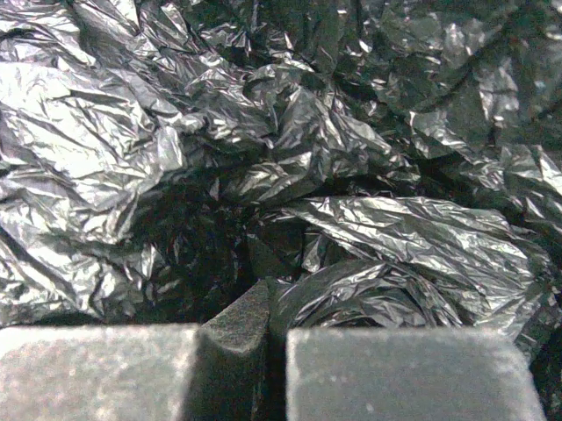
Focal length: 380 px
the surface at (314,378) depth: 31 mm.
depth to the surface at (156,368): 32 mm.
the surface at (141,375) distance to camera: 32 mm.
estimated depth of the surface at (172,361): 33 mm.
Distance (the surface at (507,361), the surface at (314,378)): 16 mm.
